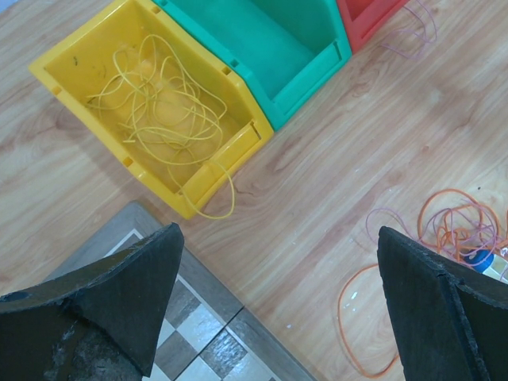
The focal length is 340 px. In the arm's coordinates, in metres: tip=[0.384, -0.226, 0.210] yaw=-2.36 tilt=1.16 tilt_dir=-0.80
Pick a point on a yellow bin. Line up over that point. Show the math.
Yellow bin: pixel (75, 69)
Spot straight below the gripper: (275, 264)
Error right in the picture ~ -0.185 m
Error up in the picture ~ 0.168 m
Picture right, in the arm's axes = (cos(yaw), sin(yaw)) = (cos(-2.36), sin(-2.36)) = (-0.710, -0.704)
Picture up, in the arm's axes = (-sin(yaw), cos(yaw)) = (0.704, -0.710)
Move = error right * picture right + error up * picture up = -0.185 * (-0.710, -0.704) + 0.168 * (0.704, -0.710) = (0.250, 0.011) m
Goal = tip + move = (0.384, -0.226) + (0.250, 0.011) = (0.634, -0.215) m
Distance to move = sqrt(0.250**2 + 0.011**2) = 0.250 m
Lined up to begin with (within 0.02 m)? 0.250 >= 0.02, so no
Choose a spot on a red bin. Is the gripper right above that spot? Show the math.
Red bin: pixel (358, 19)
Spot straight below the gripper: (275, 264)
Error right in the picture ~ 0.083 m
Error up in the picture ~ 0.244 m
Picture right, in the arm's axes = (cos(yaw), sin(yaw)) = (cos(-2.36), sin(-2.36)) = (-0.710, -0.704)
Picture up, in the arm's axes = (-sin(yaw), cos(yaw)) = (0.704, -0.710)
Move = error right * picture right + error up * picture up = 0.083 * (-0.710, -0.704) + 0.244 * (0.704, -0.710) = (0.113, -0.232) m
Goal = tip + move = (0.384, -0.226) + (0.113, -0.232) = (0.497, -0.458) m
Distance to move = sqrt(0.113**2 + (-0.232)**2) = 0.258 m
Lined up (within 0.02 m)? 0.258 >= 0.02, so no
